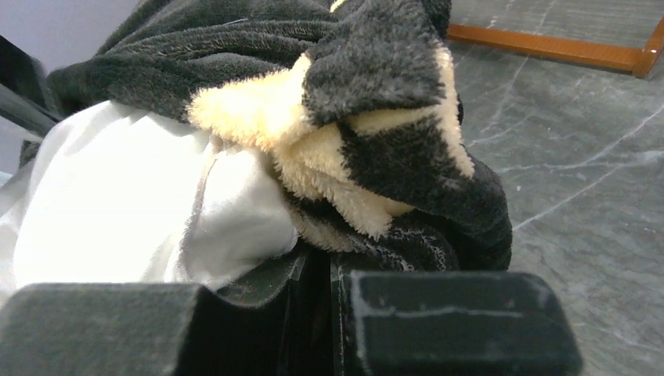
Which is further into the scene, the surface at <31, 27> or the surface at <23, 270>? -> The surface at <31, 27>
Estimate the distance between the camera and the surface at <477, 113>. -> 402 millimetres
The surface at <236, 136> nearer to the lens than the surface at <95, 357>? -> No
Give me the depth of the surface at <545, 276>. -> 296 millimetres
How far is the surface at <416, 61> from where the picture was taken? -> 68 millimetres
Q: distance between the surface at <95, 357> and the surface at <477, 113>? -> 429 millimetres
